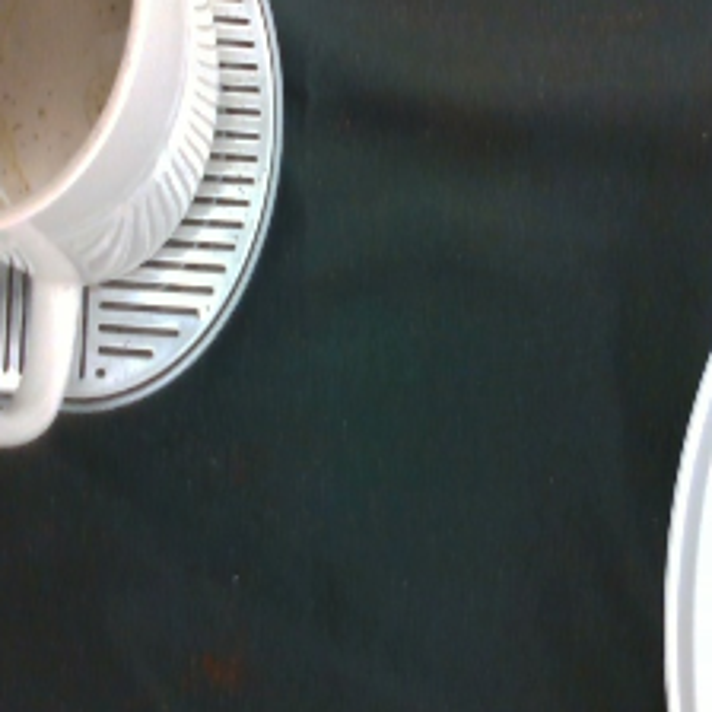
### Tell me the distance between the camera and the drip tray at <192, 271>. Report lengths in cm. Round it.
29 cm

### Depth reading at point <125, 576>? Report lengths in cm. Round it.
31 cm

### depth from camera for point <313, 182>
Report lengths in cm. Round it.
32 cm

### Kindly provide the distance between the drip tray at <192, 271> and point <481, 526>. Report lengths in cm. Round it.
13 cm

